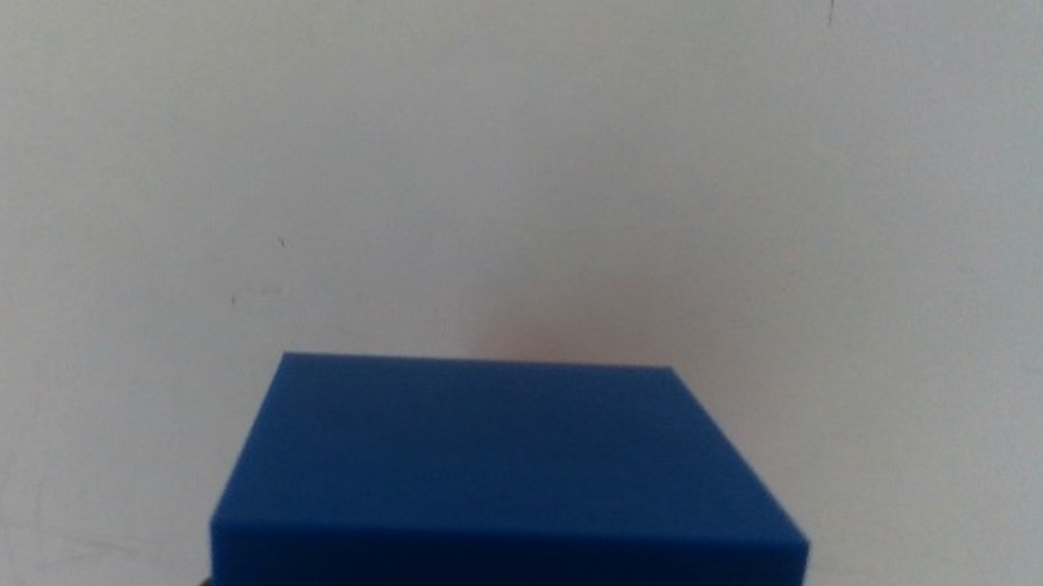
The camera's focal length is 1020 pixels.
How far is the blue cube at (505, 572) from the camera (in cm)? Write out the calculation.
Physical size ≈ 5.5 cm
Opposite edges: (215, 572), (803, 572)
Size in pixels = 803 − 215 = 588 px
Depth = focal length × physical size ÷ size in pixels = 1020 × 5.5 ÷ 588 = 9.5 cm
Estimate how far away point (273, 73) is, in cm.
24.5
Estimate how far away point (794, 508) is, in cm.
25.1
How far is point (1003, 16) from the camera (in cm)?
23.6
